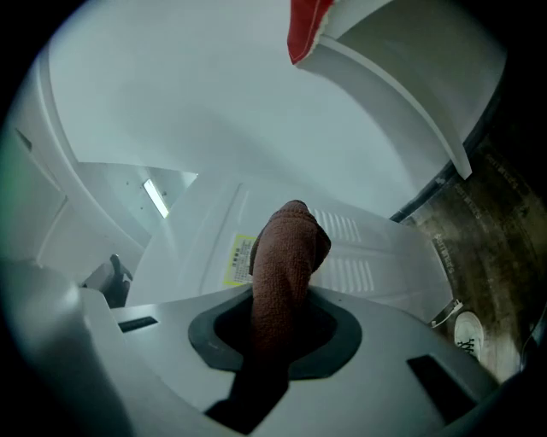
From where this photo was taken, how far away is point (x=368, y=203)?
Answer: 452 mm
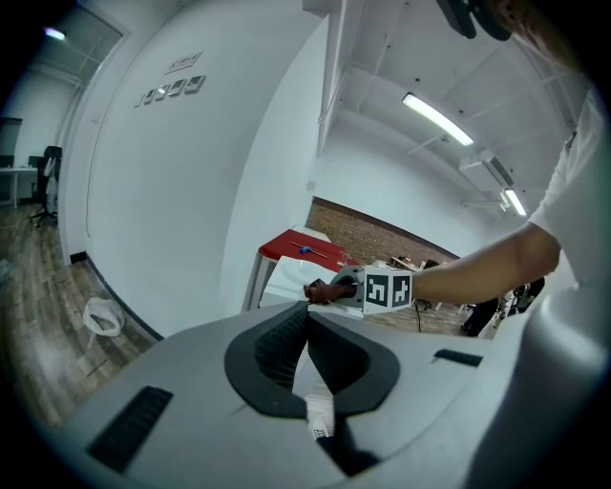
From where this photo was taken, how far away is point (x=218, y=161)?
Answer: 388 mm
